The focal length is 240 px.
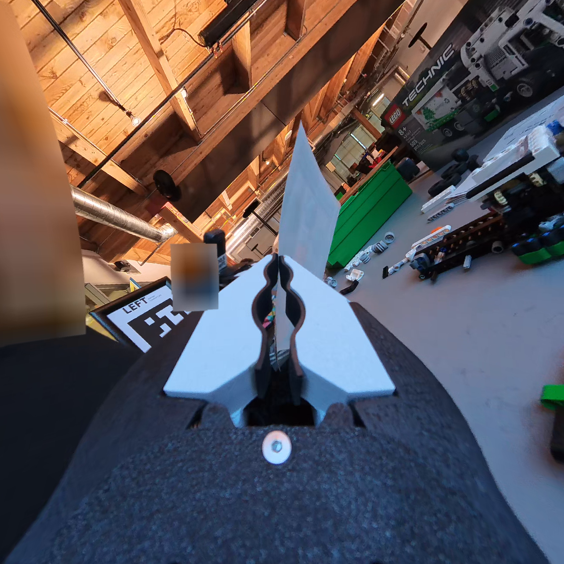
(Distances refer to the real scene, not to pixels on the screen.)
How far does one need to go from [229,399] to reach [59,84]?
3.50 meters

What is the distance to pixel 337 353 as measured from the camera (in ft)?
0.25

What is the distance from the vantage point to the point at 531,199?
0.17 meters

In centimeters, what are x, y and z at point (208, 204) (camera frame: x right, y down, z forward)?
(-127.9, -134.7, 417.5)

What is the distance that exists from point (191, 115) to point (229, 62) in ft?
3.62

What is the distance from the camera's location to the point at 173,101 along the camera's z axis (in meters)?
3.19

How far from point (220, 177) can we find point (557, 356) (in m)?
4.61

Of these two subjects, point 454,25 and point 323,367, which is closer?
point 323,367

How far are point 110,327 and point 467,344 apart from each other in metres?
0.70

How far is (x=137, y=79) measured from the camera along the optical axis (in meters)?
2.74

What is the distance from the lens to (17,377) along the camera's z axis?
212 millimetres

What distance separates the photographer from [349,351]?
0.08 m

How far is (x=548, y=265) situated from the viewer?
0.531ft

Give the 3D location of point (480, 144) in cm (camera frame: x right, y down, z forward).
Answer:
(38.3, -26.5, 46.4)

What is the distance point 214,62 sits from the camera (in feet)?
11.17

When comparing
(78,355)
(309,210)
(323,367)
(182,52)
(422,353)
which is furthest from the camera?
(182,52)

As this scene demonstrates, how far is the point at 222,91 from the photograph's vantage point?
13.012 feet

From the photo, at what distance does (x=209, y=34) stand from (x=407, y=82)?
3.20 metres

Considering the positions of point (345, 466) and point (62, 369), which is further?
point (62, 369)

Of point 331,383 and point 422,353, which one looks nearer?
point 331,383

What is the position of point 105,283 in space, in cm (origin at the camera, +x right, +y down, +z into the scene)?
(-242.1, 1.8, 327.7)

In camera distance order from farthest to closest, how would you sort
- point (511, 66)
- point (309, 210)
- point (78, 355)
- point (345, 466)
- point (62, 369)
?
point (511, 66), point (78, 355), point (62, 369), point (309, 210), point (345, 466)

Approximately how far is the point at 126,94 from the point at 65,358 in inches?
146.49
